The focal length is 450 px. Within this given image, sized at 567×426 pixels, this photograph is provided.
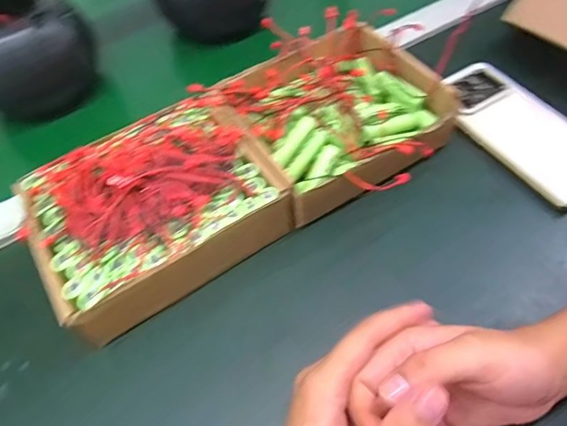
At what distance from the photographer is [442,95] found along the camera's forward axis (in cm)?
37.1

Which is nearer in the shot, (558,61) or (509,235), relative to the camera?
(509,235)

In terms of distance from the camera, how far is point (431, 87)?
14.80 inches

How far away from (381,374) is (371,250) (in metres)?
0.130

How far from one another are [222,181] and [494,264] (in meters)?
0.210

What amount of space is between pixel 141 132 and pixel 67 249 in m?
0.110

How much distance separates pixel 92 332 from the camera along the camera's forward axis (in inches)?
11.90

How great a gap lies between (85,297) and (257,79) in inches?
9.20

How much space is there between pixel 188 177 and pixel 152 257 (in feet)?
0.194

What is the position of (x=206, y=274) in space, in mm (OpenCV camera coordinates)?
(-60, 48, 355)

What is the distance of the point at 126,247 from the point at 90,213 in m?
0.035

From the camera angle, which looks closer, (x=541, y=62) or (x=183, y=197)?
(x=183, y=197)

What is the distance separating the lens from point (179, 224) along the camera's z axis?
1.006 feet

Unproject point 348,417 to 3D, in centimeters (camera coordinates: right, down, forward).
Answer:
(3.3, 10.4, 23.2)

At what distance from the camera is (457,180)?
374 millimetres

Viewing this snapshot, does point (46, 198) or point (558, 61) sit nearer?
point (46, 198)

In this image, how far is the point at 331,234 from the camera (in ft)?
1.189

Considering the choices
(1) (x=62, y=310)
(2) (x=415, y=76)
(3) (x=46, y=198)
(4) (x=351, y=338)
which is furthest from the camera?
(2) (x=415, y=76)

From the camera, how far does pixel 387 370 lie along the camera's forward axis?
240 mm

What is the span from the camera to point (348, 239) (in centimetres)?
36.0

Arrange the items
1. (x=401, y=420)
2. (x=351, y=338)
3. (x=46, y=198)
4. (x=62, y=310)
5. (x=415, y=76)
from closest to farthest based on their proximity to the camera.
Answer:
(x=401, y=420) → (x=351, y=338) → (x=62, y=310) → (x=46, y=198) → (x=415, y=76)

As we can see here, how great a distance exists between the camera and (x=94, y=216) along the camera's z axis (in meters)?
0.306

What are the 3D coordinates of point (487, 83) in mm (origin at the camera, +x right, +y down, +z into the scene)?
(196, -124, 422)
